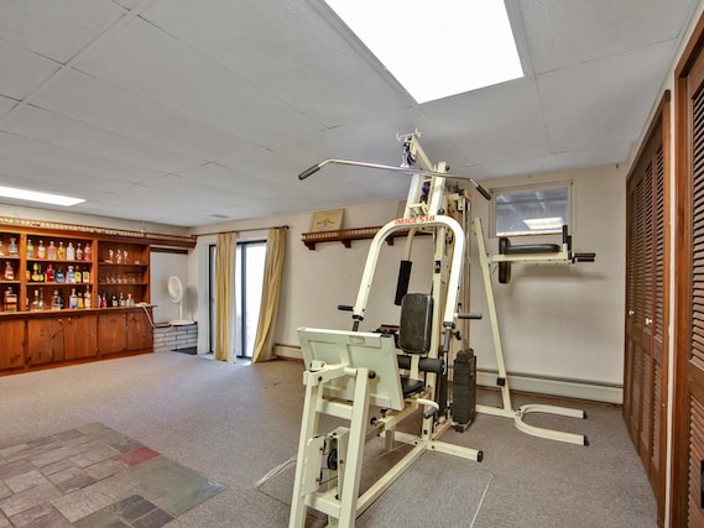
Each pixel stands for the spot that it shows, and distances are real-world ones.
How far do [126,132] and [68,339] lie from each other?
4351mm

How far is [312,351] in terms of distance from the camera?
83.3 inches

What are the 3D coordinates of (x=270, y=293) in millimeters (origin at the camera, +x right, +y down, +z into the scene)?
(-1298, 478, 5705)

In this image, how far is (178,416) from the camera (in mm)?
3453

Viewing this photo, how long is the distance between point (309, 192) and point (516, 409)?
3.28m

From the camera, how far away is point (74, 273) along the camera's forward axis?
228 inches

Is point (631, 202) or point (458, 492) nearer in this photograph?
point (458, 492)

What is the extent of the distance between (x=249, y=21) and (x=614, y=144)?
2.94 m

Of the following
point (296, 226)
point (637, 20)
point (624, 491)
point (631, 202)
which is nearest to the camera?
point (637, 20)

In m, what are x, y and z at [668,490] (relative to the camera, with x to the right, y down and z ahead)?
(1.45, 1.03, 1.54)

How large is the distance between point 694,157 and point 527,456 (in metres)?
2.16

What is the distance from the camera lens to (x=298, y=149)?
293 cm

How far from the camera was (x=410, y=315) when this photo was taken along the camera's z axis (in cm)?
256

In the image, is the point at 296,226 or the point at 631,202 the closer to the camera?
the point at 631,202

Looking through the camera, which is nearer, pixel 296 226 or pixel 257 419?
pixel 257 419

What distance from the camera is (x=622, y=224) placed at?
130 inches

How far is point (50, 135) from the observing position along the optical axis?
2694mm

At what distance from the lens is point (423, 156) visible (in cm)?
258

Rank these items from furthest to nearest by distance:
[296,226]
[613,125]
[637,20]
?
[296,226]
[613,125]
[637,20]

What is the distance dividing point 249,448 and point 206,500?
2.09 ft

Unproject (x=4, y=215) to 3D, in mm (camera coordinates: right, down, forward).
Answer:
(-4837, -672, 5114)

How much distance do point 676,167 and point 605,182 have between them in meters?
2.22

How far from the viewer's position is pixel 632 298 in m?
2.83
